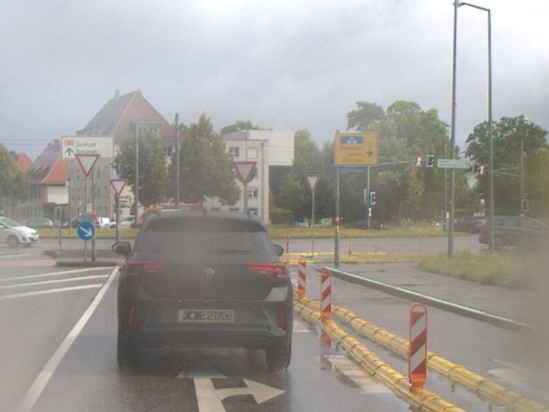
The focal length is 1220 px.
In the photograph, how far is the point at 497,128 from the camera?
1927 cm

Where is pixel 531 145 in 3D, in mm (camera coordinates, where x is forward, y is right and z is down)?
(19335, 4005, -895)

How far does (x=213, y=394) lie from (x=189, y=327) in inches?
38.3

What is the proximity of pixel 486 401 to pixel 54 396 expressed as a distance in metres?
3.94

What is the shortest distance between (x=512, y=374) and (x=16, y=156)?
3109 cm

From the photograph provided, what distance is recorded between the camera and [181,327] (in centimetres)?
1140

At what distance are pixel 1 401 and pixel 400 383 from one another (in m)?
3.55

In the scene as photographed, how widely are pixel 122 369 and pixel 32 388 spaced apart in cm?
115

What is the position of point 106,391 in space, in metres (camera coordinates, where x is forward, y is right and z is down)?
(11.39, -1.59, 1.67)

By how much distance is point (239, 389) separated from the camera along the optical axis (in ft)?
37.5

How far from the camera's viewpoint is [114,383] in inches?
451

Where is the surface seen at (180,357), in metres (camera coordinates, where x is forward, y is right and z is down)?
(11.51, -0.90, 1.37)

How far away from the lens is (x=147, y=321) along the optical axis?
37.8 feet

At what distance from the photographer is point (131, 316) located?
11.3 meters

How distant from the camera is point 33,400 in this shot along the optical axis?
32.3 ft

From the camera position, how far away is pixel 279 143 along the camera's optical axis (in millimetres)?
42960

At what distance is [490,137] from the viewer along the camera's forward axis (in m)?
19.4

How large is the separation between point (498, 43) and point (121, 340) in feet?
32.3
